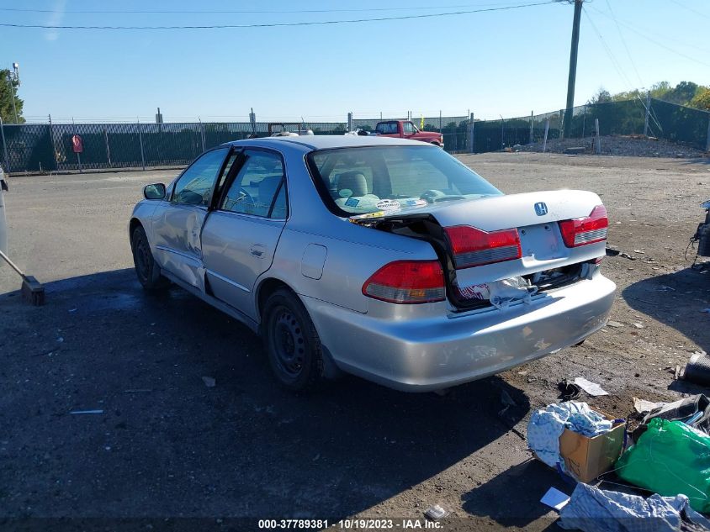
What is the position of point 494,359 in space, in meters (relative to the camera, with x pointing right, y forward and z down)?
(0.77, 3.21, 0.52)

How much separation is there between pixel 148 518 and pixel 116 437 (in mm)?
857

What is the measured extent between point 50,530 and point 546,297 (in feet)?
9.53

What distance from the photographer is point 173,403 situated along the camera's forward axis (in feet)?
12.7

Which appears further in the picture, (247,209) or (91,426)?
(247,209)

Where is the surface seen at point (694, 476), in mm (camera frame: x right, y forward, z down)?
(1568, 2669, 971)

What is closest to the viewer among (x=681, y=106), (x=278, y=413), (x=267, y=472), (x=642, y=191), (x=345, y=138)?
(x=267, y=472)

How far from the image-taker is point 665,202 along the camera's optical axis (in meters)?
12.0

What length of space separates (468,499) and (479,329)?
87 cm

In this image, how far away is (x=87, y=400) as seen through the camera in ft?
12.9

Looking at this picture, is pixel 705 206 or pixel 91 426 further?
pixel 705 206

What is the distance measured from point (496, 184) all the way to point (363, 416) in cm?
1424

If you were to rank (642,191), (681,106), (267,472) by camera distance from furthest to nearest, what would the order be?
(681,106) → (642,191) → (267,472)

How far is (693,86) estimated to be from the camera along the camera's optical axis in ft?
251

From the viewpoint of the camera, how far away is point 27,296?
6029mm

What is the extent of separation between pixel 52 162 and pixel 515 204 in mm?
26191

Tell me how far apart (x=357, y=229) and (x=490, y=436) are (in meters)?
1.48

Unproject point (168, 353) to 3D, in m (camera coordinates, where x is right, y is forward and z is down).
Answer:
(-1.52, 4.71, 0.71)

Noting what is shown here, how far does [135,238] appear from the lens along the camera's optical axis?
255 inches

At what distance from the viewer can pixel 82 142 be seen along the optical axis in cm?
2574

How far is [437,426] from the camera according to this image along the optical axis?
3592 mm

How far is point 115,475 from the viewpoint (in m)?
3.09

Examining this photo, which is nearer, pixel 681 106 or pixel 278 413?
pixel 278 413
